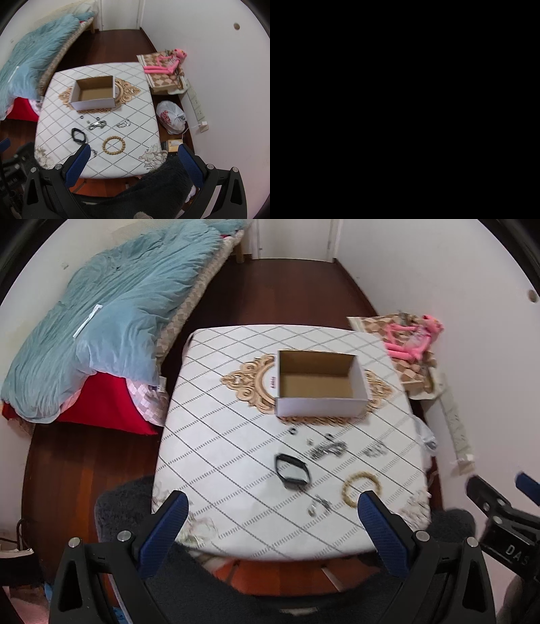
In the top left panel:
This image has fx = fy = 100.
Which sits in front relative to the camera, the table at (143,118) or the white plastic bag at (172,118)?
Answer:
the table
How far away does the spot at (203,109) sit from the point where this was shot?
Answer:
0.629 m
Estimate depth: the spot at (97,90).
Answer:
0.457 m
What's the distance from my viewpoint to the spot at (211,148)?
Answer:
0.541 m
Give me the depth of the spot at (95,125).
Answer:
0.391 m
